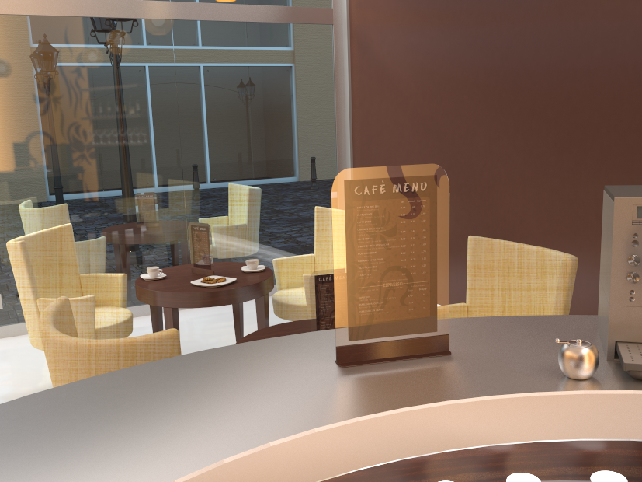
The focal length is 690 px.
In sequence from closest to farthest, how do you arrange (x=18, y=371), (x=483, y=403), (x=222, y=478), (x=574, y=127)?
(x=222, y=478) → (x=483, y=403) → (x=574, y=127) → (x=18, y=371)

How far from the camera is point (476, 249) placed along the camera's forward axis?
3481 millimetres

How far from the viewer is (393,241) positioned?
1.45m

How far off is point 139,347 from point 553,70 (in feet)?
10.7

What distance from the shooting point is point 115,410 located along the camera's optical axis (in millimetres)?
1261

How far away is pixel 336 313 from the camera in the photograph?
1448 mm

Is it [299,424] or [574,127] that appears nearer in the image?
[299,424]

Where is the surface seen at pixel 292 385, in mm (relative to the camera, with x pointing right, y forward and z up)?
(-57, 1356, -285)

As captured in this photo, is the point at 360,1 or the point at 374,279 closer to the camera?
the point at 374,279

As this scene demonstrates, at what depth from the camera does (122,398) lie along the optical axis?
4.31ft

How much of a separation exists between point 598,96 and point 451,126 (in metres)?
1.49

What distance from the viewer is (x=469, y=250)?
3498 mm

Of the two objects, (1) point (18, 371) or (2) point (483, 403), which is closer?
(2) point (483, 403)

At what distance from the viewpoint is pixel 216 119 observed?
20.0 ft

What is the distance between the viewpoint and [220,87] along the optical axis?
6067mm

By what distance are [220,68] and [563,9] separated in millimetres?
3000

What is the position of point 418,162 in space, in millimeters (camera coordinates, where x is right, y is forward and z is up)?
(809, 5735, 651)

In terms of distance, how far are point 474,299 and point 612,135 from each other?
1.25 meters

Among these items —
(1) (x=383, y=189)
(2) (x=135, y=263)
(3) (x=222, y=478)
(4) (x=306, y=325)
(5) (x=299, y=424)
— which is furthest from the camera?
(2) (x=135, y=263)

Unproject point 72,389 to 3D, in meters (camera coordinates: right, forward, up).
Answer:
(-0.50, 1.37, -0.30)

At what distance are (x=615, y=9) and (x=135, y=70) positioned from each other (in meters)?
3.69

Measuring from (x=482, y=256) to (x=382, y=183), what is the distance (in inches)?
85.4

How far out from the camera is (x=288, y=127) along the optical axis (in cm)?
642
